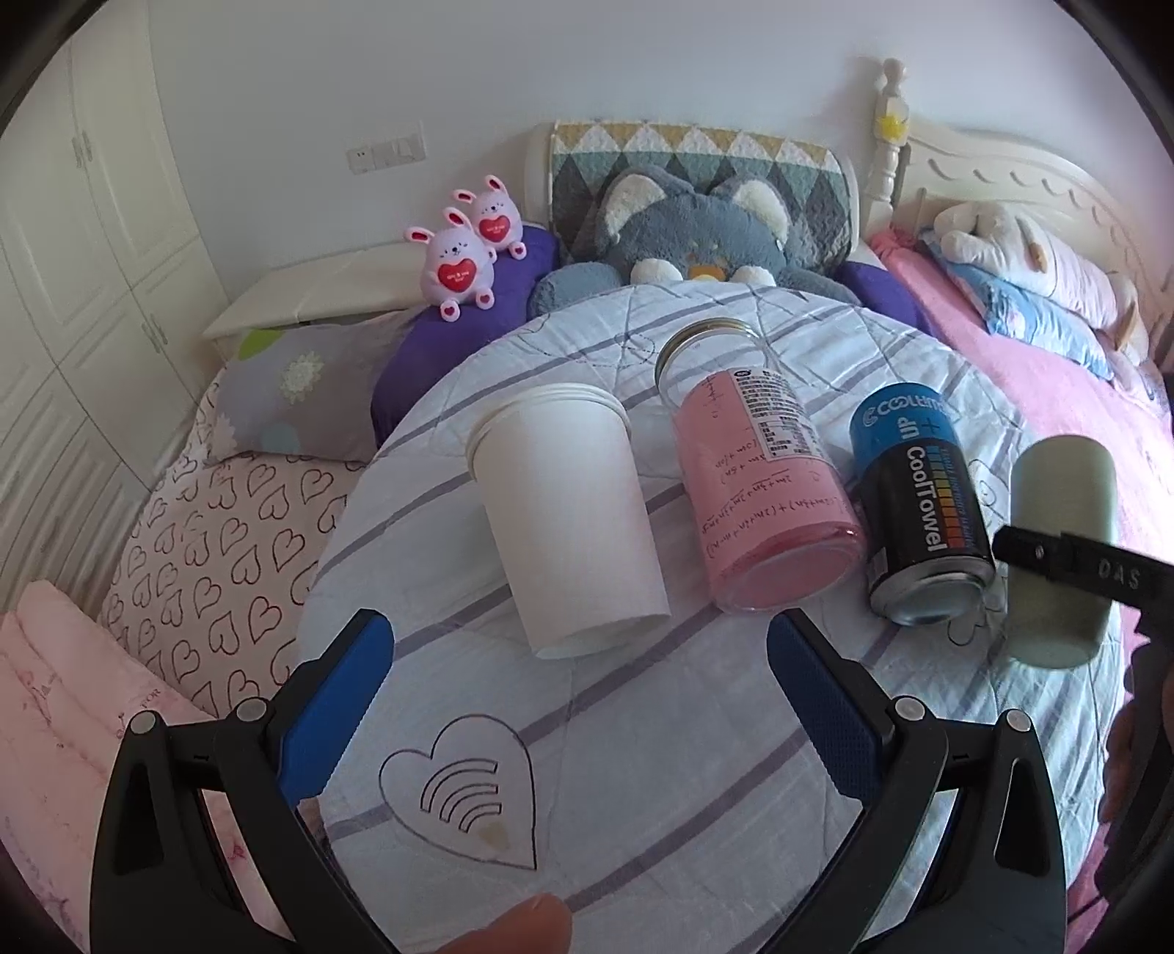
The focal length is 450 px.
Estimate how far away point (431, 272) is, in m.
0.584
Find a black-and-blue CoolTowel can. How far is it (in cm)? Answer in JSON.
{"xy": [931, 568], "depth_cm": 13.5}
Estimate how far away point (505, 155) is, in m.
0.911
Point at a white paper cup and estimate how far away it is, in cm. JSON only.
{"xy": [552, 465], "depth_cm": 15.9}
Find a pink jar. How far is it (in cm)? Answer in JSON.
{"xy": [780, 531], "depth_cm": 14.0}
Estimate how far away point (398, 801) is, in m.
0.134
